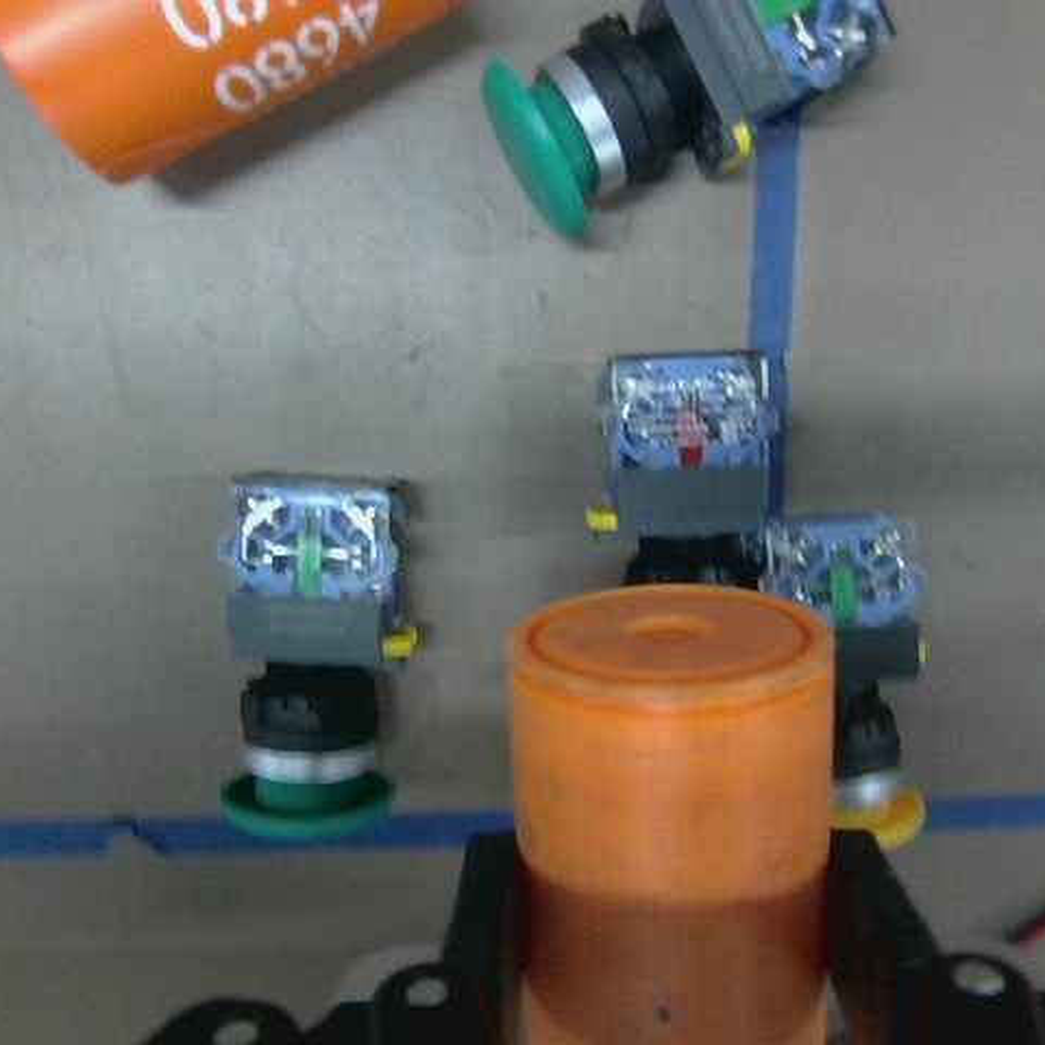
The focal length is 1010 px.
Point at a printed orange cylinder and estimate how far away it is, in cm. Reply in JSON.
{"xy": [673, 719], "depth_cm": 12.4}
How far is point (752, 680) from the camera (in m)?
0.127
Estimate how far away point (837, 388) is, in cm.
24.3
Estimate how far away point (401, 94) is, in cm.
22.6
